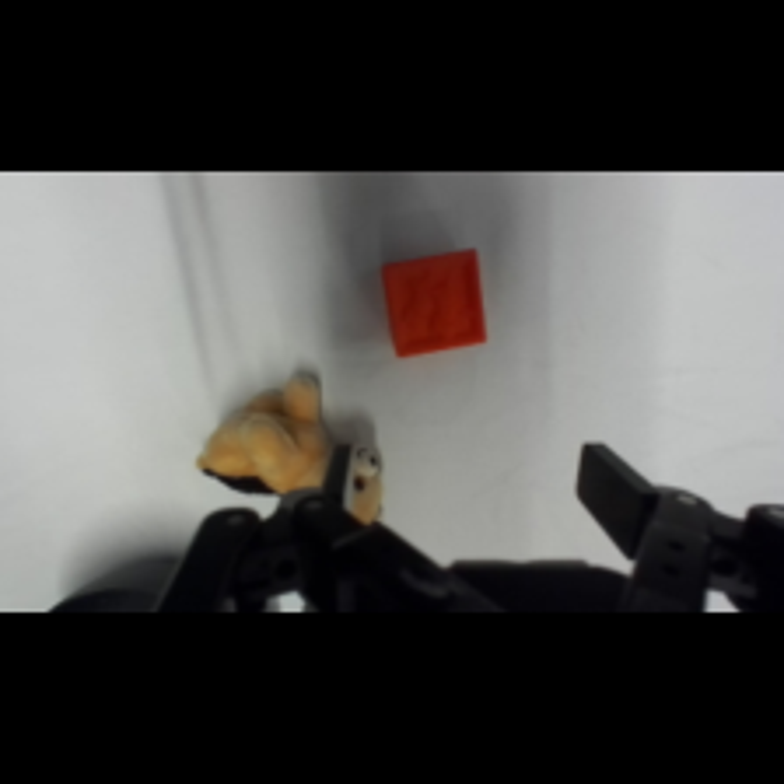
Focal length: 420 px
- the red cube seen at [435, 302] width, estimated (m): 0.058
- the red cube seen at [435, 302] depth value (m): 0.249
- the figurine seen at [271, 439] distance from lens (m): 0.247
- 3D distance between the figurine seen at [271, 439] and the red cube seen at [435, 302] (m): 0.125
